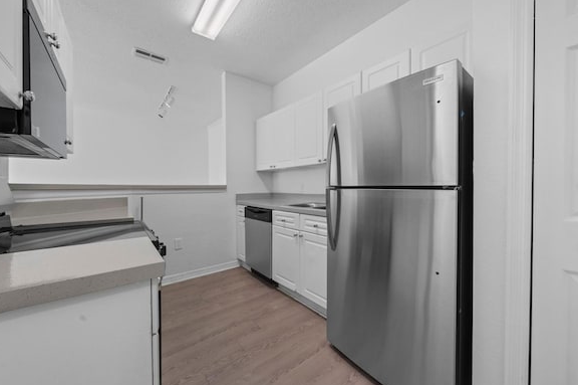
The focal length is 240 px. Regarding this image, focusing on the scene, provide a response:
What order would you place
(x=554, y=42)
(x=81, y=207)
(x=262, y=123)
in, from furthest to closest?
(x=262, y=123) > (x=81, y=207) > (x=554, y=42)

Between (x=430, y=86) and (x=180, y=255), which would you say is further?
(x=180, y=255)

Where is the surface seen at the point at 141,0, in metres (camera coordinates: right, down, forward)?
(-1.17, -1.54, 1.87)

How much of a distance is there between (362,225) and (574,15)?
3.93 ft

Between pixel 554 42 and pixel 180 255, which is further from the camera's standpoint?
pixel 180 255

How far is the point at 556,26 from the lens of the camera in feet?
3.04

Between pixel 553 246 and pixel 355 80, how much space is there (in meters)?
1.72

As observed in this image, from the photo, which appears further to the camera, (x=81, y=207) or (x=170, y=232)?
(x=170, y=232)

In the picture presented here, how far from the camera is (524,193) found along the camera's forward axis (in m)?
0.97

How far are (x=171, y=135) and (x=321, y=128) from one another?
155 inches

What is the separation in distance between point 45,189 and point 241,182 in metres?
1.91

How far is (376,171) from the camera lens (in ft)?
4.18

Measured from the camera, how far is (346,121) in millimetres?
1427

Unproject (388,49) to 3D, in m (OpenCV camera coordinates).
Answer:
(0.90, -1.28, 2.10)

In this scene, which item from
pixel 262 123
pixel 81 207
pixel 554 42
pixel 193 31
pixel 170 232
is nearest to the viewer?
pixel 554 42

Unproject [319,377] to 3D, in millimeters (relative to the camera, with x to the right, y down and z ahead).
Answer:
(178, 1059, 1396)

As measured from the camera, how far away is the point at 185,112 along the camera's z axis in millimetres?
4940

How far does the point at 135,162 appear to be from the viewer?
15.7 feet

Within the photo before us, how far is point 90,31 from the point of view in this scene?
2268 mm

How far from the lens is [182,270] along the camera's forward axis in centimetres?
280

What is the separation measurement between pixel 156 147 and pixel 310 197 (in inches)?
148

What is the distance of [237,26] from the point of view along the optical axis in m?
2.22

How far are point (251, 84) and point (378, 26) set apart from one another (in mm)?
1842
